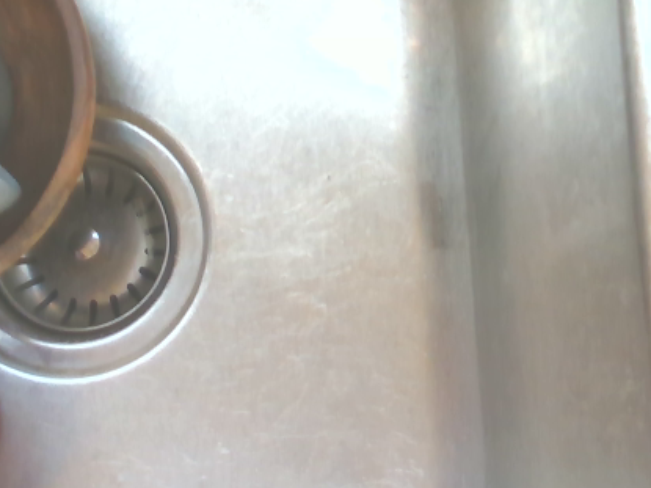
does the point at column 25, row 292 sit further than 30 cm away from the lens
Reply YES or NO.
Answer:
YES
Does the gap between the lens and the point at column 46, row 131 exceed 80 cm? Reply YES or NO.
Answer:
NO
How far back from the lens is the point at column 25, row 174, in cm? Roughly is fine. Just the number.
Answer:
37
